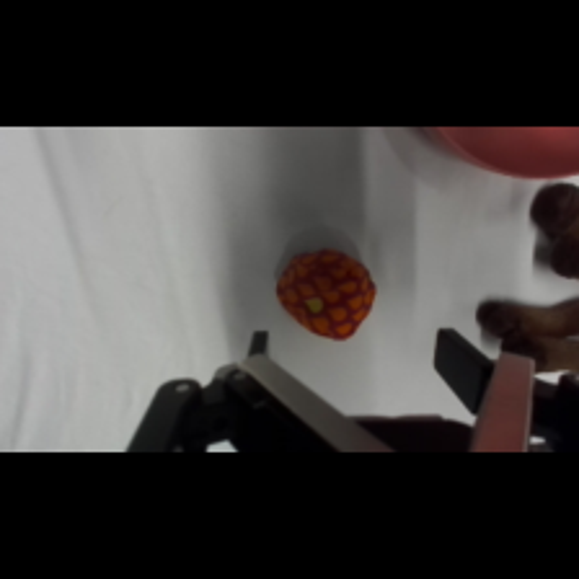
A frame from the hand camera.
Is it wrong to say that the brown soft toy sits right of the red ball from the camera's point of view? no
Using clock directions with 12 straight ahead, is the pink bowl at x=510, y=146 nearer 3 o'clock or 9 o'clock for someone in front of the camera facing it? 9 o'clock
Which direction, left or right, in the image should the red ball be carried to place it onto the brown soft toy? right
